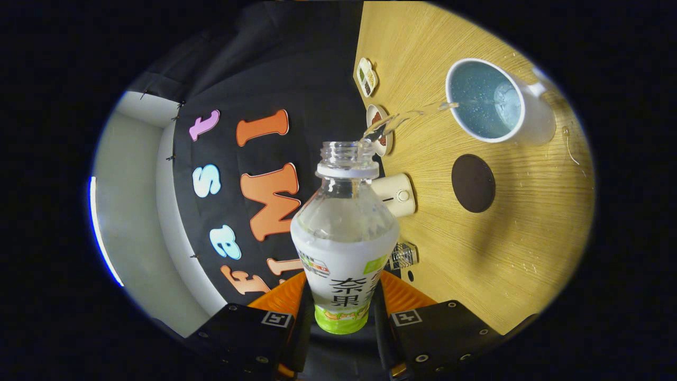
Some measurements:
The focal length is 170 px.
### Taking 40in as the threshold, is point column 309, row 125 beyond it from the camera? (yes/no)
No

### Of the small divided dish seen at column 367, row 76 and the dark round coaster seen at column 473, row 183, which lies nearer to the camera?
The dark round coaster

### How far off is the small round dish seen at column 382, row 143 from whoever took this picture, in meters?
About 0.518m

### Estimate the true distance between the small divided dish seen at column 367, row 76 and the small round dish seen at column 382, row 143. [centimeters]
About 26.5cm

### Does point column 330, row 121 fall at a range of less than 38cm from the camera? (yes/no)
No

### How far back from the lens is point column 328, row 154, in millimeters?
About 81mm

